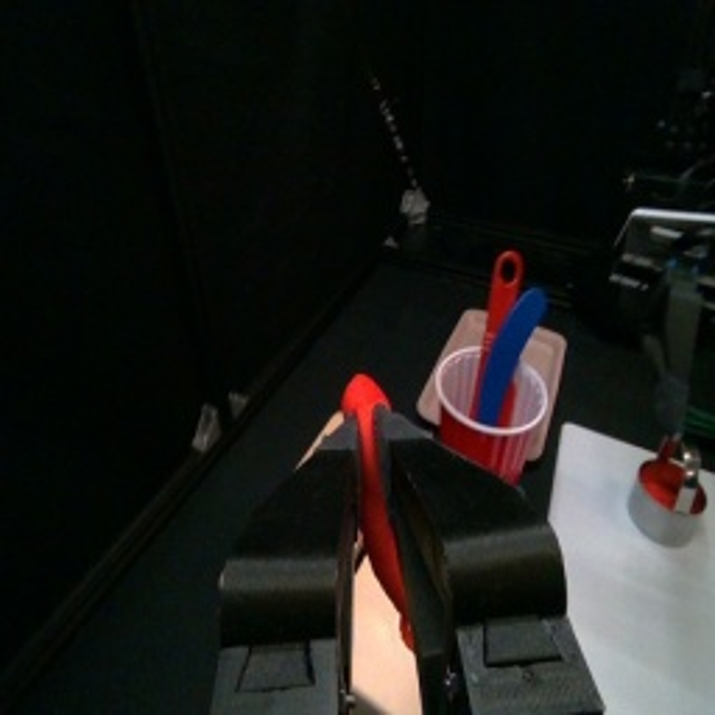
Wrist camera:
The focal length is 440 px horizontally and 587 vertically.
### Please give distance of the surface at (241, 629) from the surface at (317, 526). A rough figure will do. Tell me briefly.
Roughly 18 millimeters in a straight line.

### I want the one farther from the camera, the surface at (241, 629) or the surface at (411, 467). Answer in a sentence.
The surface at (411, 467) is the farther one.

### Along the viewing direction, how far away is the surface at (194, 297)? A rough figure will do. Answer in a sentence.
That's 493 millimeters.

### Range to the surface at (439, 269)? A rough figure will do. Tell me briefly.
Depth: 819 millimeters.

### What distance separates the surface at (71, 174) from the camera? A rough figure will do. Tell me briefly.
Looks like 369 millimeters.

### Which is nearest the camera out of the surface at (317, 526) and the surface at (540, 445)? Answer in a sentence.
It's the surface at (317, 526).

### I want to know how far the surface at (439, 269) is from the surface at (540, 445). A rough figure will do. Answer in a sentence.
I get 366 millimeters.

